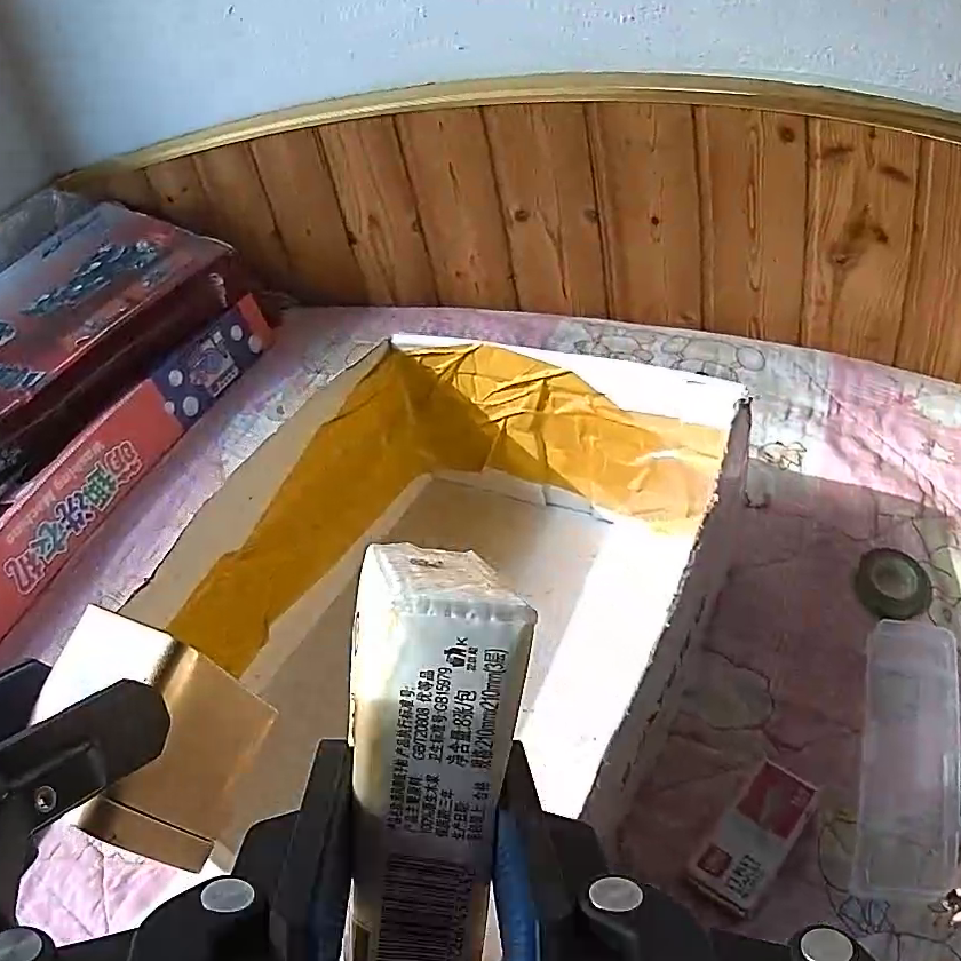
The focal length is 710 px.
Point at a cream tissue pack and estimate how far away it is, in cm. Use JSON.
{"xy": [436, 720], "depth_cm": 9.8}
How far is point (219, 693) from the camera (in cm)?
16.3
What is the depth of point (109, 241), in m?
0.700
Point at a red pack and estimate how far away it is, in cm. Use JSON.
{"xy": [756, 834], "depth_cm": 27.4}
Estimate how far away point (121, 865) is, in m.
0.346
